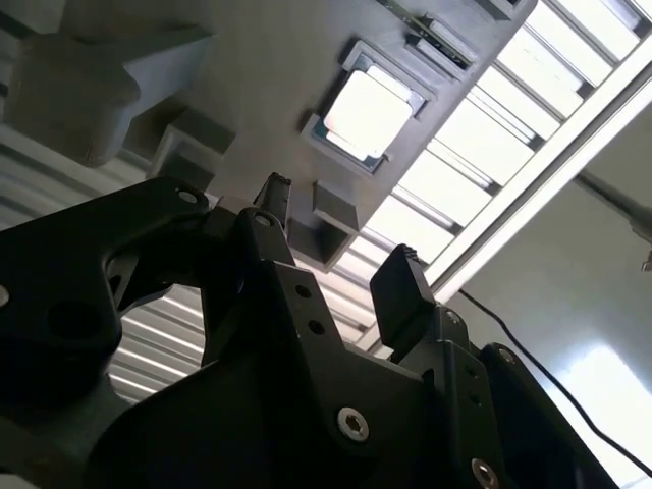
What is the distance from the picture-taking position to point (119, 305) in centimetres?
8.9

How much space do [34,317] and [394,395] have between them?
0.210 ft

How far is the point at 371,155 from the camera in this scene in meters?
0.250

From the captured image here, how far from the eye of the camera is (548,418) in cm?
9.1

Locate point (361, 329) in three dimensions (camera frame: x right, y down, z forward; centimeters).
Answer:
(3.2, 7.6, 35.6)

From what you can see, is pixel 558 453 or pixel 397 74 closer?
pixel 558 453

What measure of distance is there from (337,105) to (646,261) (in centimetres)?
39.9

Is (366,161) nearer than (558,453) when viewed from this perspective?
No

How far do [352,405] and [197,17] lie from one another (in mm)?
231

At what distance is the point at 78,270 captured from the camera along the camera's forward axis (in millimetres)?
69

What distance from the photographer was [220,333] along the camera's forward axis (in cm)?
9.5

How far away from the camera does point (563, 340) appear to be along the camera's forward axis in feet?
1.483

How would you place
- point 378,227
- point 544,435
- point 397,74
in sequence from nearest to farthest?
point 544,435 < point 397,74 < point 378,227

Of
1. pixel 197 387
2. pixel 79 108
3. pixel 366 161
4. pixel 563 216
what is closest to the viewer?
pixel 197 387

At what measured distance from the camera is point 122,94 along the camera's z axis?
4.53 inches

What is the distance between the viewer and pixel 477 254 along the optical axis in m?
0.313

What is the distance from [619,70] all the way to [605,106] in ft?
0.072

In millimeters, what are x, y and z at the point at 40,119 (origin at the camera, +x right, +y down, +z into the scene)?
(-81, -35, 114)

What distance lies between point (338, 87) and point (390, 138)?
0.044 metres

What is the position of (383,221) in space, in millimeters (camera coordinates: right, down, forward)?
(43, -16, 299)

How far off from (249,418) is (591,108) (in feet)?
0.950

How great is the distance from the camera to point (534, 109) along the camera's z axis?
0.258m

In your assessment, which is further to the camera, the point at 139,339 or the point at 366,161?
the point at 139,339
